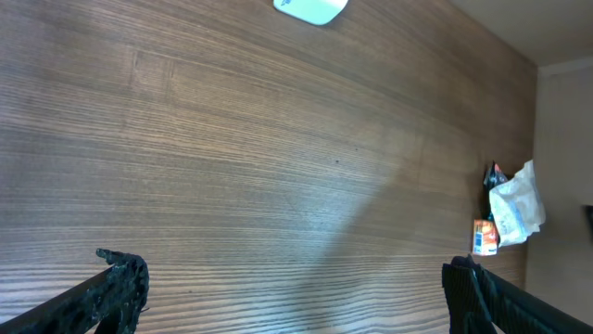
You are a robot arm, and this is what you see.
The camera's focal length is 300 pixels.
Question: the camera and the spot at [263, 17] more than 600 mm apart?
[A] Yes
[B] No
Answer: [B]

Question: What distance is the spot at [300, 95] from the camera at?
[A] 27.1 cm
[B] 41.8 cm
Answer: [B]

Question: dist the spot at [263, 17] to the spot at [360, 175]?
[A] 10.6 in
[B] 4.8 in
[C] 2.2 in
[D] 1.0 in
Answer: [A]

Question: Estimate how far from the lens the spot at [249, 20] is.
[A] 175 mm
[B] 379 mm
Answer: [B]

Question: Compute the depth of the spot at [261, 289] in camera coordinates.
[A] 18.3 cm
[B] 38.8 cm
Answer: [B]

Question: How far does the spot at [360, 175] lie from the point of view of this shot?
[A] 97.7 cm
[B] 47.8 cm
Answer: [B]

